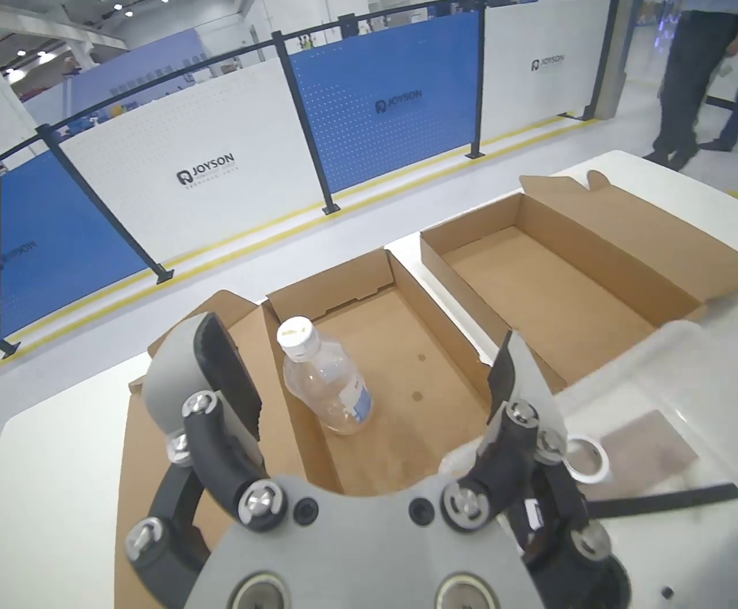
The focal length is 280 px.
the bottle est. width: 58mm.
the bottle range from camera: 233mm.
